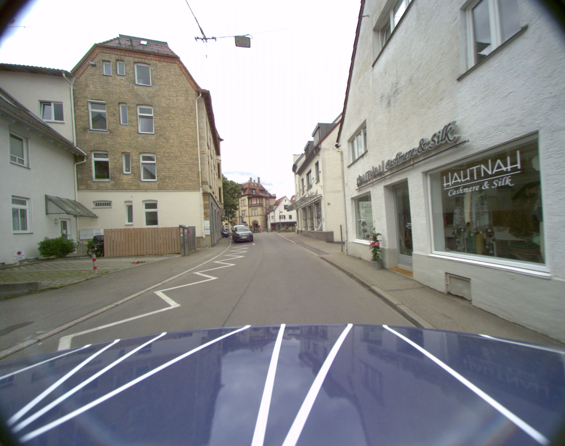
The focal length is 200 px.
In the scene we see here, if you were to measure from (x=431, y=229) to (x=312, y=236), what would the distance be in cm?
1474

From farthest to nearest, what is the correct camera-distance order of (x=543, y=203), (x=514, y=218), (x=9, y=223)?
(x=9, y=223) → (x=514, y=218) → (x=543, y=203)

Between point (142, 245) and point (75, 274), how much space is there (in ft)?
11.6

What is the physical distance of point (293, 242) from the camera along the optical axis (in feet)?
55.1

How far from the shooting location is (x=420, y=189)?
396 centimetres

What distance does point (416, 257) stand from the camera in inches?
166

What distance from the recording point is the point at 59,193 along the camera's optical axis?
11.6m

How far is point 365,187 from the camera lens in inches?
248

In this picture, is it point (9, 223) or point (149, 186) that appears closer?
point (9, 223)

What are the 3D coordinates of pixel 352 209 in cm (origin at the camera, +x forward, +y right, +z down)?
(770, 266, -62)

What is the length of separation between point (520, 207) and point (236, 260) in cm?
946

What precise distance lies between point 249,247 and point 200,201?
503cm

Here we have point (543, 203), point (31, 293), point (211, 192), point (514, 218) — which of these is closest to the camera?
point (543, 203)

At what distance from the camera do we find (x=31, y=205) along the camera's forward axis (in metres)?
9.86

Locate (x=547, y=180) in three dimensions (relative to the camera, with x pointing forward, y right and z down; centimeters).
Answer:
(215, 287, -49)

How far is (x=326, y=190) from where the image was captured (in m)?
14.9

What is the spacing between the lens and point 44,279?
6.71 metres

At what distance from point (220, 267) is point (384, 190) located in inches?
262

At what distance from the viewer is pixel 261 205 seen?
58.3m

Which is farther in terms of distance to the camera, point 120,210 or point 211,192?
point 211,192

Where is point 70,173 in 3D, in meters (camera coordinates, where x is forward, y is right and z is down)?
(12.54, -13.45, -3.30)

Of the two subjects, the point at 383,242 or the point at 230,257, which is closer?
the point at 383,242

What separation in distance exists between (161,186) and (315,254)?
1175 centimetres
